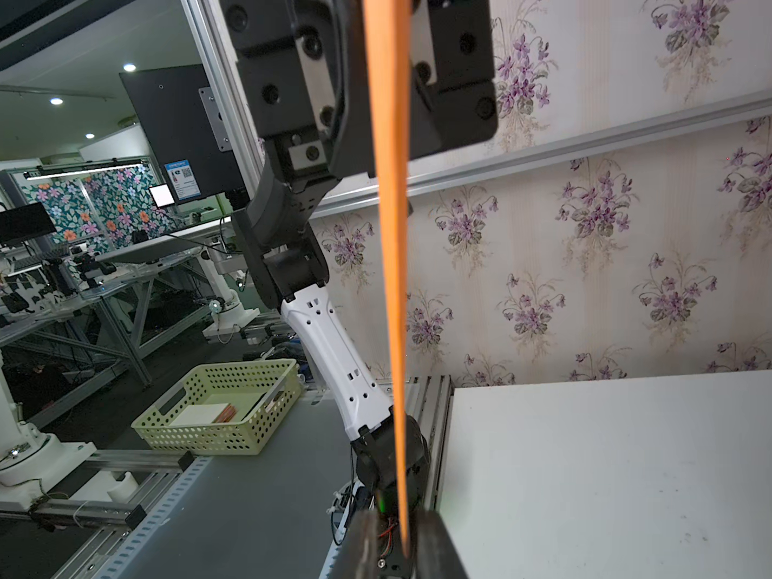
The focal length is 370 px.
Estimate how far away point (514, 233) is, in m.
0.658
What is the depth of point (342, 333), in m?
0.483
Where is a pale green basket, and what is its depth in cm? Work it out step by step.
Location: (180, 433)
Edges: (145, 410), (293, 406)
Size in pixels = √((293 - 145)² + (410 - 406)²) = 148 px
Physical size ≈ 32.1 cm
Distance = focal length × physical size / size in pixels = 370 × 32.1 / 148 = 80.2 cm
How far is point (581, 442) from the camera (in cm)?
56.2
